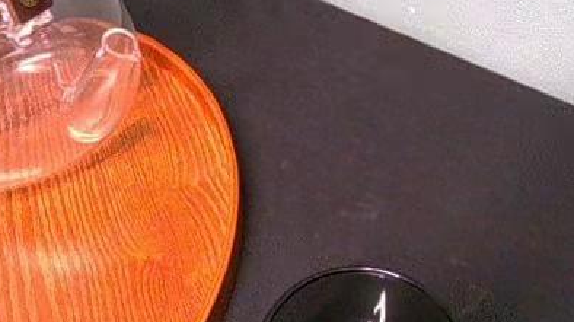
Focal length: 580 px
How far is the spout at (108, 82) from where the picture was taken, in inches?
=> 9.5 inches
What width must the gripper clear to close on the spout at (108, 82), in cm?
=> 2.4 centimeters
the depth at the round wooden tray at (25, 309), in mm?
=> 241 millimeters
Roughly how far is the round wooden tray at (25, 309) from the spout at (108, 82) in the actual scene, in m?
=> 0.102 meters
